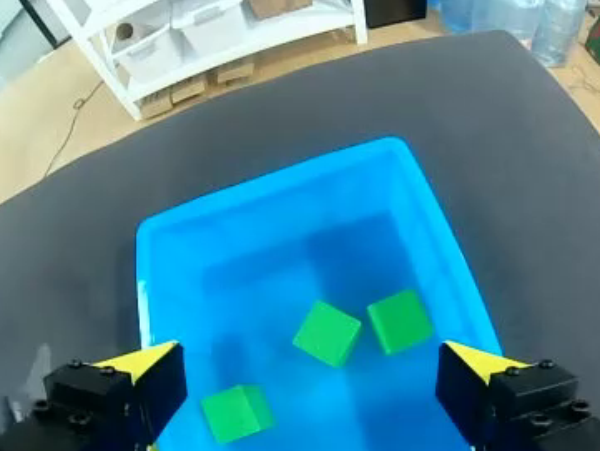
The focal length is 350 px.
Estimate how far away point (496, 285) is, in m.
0.218
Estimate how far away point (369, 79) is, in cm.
32.0
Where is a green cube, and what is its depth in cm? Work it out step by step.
Pixel: (329, 332)
Edges: (305, 321), (353, 348)
Size in the image = sqrt((353 - 305)^2 + (348 - 321)^2) = 55 px
Real size: about 3.1 cm
Depth = focal length * real size / size in the image = 350 * 3.1 / 55 = 19.7 cm
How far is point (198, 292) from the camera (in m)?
0.239
